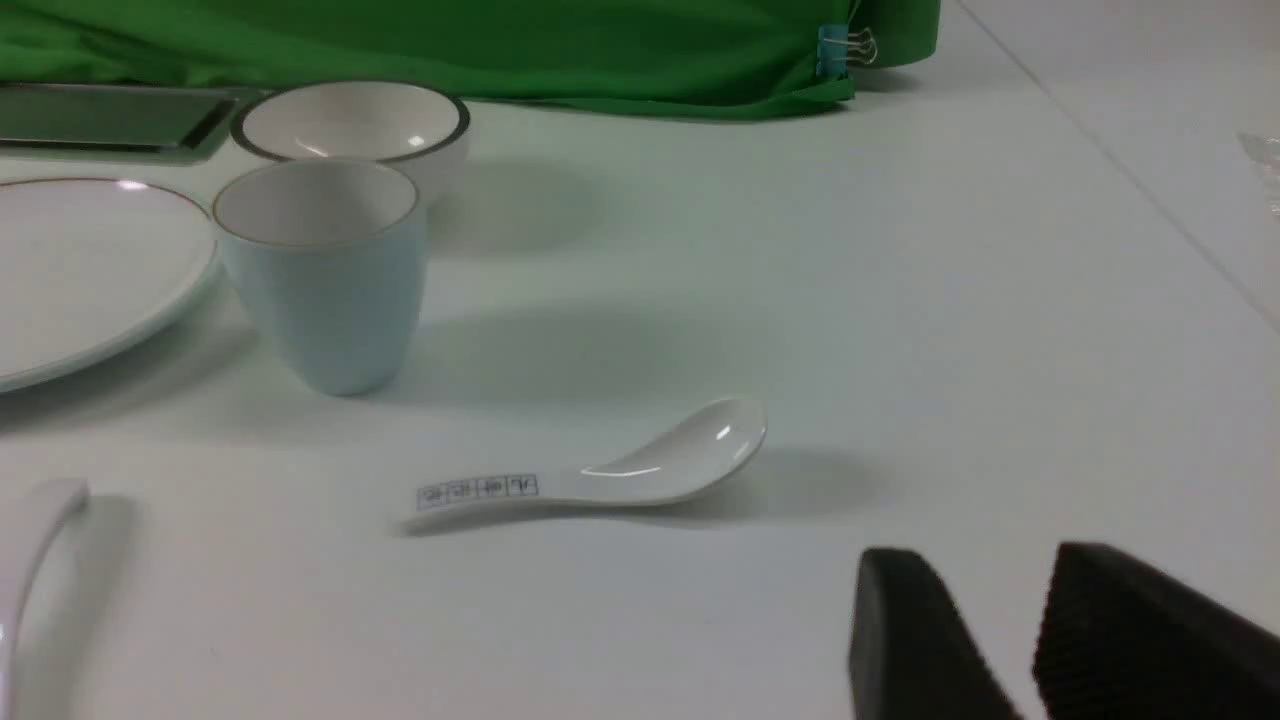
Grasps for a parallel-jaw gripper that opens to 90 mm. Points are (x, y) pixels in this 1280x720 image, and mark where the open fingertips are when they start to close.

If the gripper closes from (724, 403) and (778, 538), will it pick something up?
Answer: Yes

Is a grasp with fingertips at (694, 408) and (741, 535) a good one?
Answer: Yes

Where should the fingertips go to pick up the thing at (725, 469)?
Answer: [[641, 411], [812, 489]]

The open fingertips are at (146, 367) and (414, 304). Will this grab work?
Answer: No

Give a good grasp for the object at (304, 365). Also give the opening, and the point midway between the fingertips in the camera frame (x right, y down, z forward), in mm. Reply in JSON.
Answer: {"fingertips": [[203, 280], [449, 246]], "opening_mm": 90, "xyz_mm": [-126, -44, 351]}

